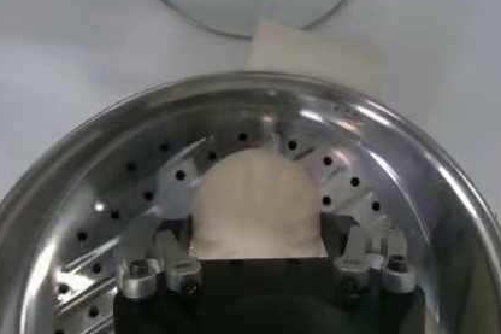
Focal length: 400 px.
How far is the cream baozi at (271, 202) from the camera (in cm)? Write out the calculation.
Physical size ≈ 7.6 cm
Opposite edges: (192, 204), (321, 202)
Size in the image = √((321 - 192)² + (204 - 202)²) = 129 px
Distance from the camera = focal length · physical size / size in the image = 400 · 7.6 / 129 = 23.6 cm
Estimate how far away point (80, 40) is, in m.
0.414
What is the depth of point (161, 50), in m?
0.422
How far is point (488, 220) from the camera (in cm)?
21.7
